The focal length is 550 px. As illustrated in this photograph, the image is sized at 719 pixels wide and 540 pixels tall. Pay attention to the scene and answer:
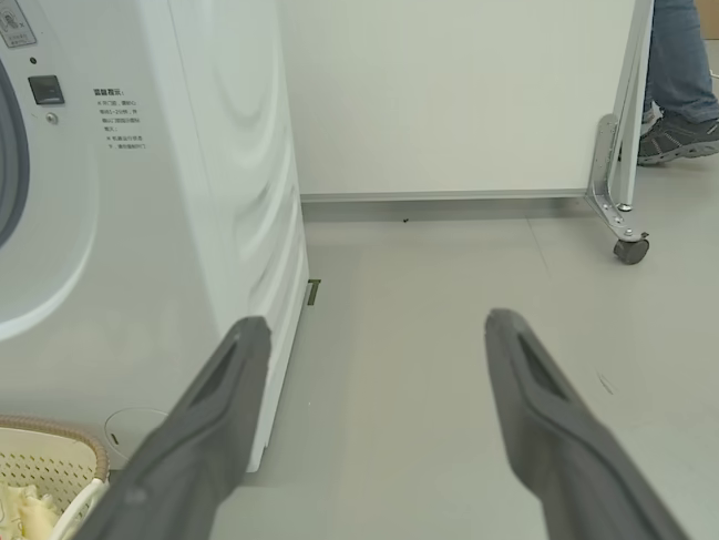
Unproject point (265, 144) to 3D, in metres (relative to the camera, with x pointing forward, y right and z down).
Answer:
(0.677, -0.113, -0.152)

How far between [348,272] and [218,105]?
22.36 inches

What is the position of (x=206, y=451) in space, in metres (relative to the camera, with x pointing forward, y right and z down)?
(0.084, -0.023, 0.027)

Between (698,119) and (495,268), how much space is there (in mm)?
757

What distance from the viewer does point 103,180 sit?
0.439 meters

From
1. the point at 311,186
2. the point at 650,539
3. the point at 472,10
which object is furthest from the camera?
the point at 311,186

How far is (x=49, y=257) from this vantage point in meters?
0.507

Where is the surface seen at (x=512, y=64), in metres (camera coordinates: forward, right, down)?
(0.989, 0.280, -0.372)

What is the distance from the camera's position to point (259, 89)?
2.135ft

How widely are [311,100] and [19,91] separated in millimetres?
668

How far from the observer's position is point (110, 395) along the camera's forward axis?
0.583m

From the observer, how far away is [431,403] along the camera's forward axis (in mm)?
753

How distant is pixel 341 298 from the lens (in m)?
0.968

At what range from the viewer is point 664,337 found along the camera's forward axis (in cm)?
83.3

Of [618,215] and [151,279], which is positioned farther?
[618,215]

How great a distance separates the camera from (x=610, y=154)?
1076mm

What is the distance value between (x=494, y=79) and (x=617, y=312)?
0.469m

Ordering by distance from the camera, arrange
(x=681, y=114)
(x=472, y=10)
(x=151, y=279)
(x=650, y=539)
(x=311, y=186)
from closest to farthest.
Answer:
(x=650, y=539) → (x=151, y=279) → (x=472, y=10) → (x=311, y=186) → (x=681, y=114)

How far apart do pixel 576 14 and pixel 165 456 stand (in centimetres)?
106.0

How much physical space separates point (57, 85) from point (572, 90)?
2.899 ft

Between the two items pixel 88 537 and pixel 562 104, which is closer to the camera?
pixel 88 537

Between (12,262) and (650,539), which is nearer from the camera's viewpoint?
(650,539)

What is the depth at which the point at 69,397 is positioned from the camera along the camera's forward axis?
589mm
